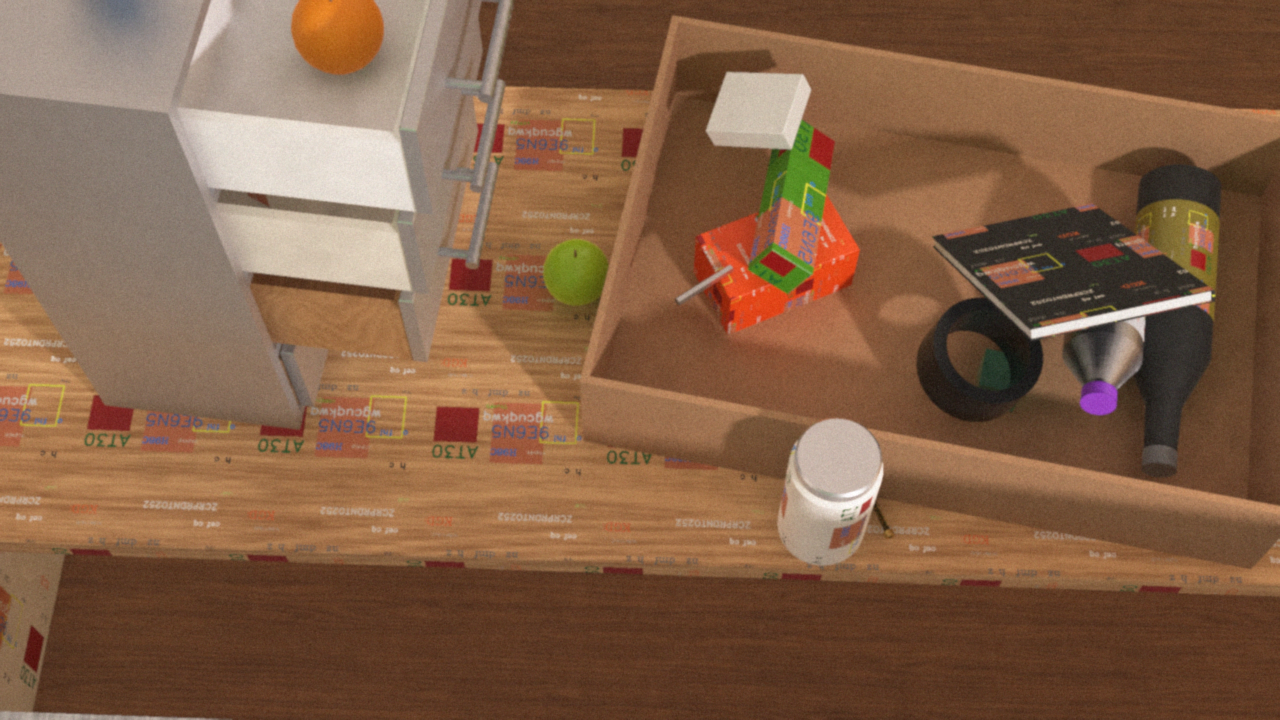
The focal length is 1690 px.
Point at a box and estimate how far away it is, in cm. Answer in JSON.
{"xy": [792, 210], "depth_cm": 151.2}
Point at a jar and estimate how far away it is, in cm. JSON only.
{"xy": [829, 491], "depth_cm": 134.5}
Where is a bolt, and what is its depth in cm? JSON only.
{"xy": [883, 522], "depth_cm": 149.0}
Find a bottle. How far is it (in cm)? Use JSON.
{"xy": [1184, 334], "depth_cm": 149.7}
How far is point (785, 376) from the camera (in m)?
1.561
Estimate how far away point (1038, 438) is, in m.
1.533
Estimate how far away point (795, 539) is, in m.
1.447
